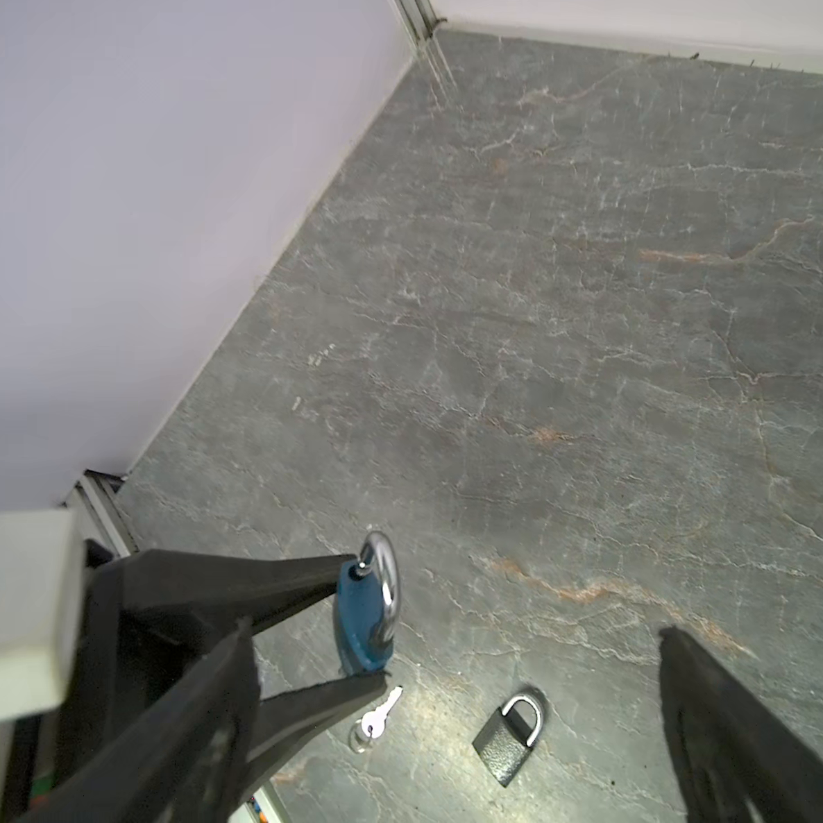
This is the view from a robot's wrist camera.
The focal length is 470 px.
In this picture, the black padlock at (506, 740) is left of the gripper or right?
right

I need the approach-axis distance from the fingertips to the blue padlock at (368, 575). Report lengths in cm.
6.9 cm

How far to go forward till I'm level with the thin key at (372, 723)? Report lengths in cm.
15.1 cm

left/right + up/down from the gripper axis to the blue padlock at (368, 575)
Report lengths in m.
left: 0.032 m / down: 0.052 m

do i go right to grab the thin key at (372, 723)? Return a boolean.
false

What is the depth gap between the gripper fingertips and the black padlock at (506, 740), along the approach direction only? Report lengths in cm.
12.0 cm

